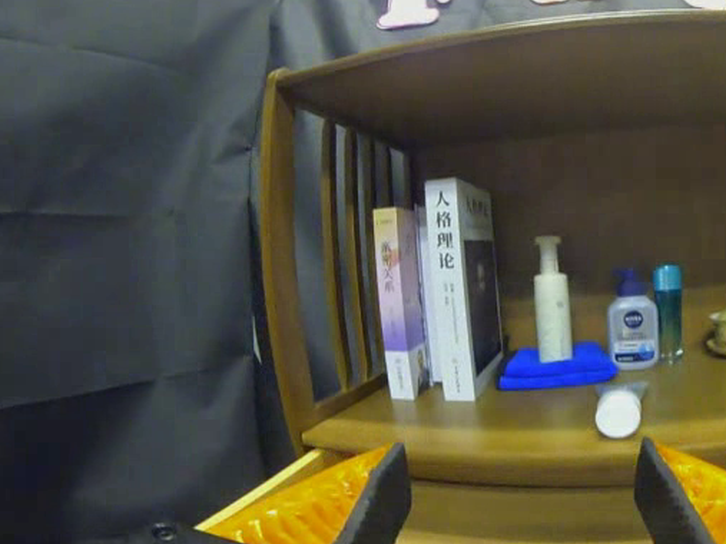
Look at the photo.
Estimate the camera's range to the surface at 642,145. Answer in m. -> It's about 0.524m away.
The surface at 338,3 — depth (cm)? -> I'd estimate 118.0cm.
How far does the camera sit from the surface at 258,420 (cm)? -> 100.5cm or so.
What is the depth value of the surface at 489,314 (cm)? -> Depth: 55.1cm.
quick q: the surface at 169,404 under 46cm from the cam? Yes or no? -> no
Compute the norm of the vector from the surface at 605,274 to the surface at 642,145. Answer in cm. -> 21.2cm
